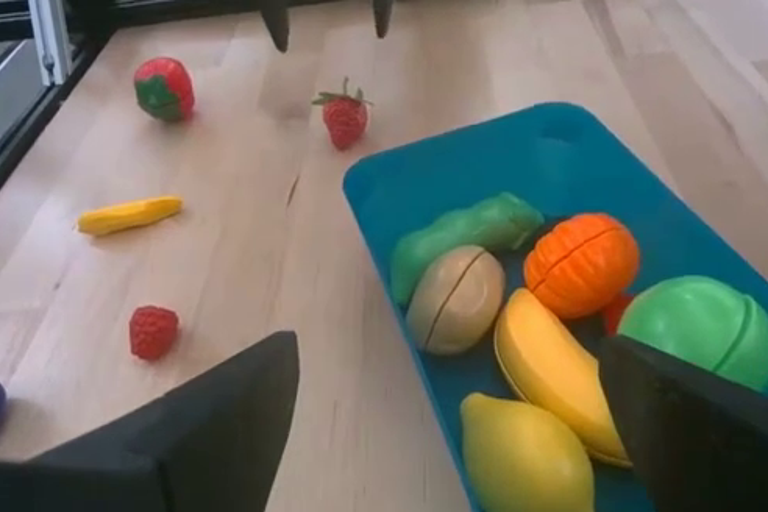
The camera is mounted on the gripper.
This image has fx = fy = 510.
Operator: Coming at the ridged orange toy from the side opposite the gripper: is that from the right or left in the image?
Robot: right
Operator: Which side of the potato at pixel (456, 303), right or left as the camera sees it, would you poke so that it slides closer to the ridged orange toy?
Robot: left
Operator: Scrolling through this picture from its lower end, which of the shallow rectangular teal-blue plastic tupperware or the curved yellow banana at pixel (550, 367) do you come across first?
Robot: the curved yellow banana
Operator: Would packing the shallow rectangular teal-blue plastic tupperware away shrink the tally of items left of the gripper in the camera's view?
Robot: no
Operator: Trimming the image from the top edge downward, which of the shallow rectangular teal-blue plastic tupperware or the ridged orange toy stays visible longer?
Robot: the ridged orange toy
